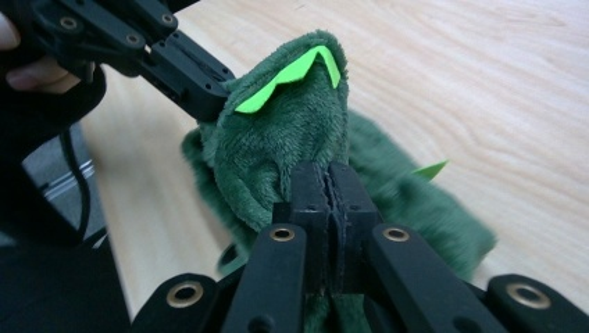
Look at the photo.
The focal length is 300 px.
From where this photo was taken, how far away is the light wooden table located at (485, 83) in m? Digits only.
0.242
How much greater is the camera distance to the surface at (545, 53) than to the surface at (227, 171) in m? Digits only.
0.101
Next: the surface at (47, 258) or the surface at (527, 286), which is closer to the camera?
surface at (527, 286)
Verify: the surface at (124, 237) has smaller depth from the camera than the surface at (45, 20).
No.
From the camera, how far is the surface at (139, 124) in m? Digits only.
0.310
